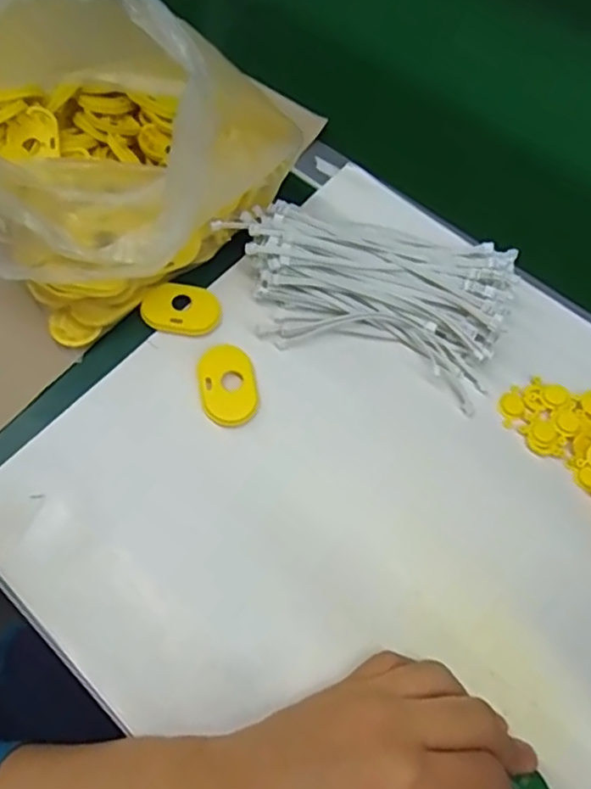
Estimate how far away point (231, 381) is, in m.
0.416
